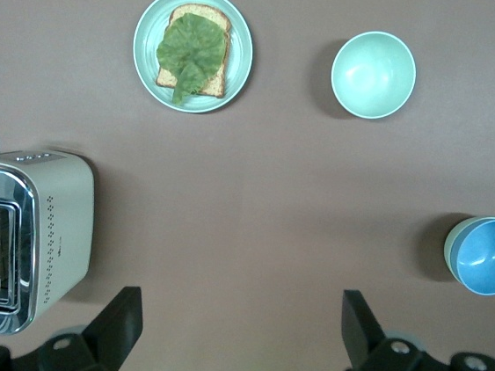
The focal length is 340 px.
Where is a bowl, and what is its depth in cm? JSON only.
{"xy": [373, 69], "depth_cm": 58.1}
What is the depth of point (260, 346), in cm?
68.1
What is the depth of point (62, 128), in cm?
61.2
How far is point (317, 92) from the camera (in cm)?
60.1
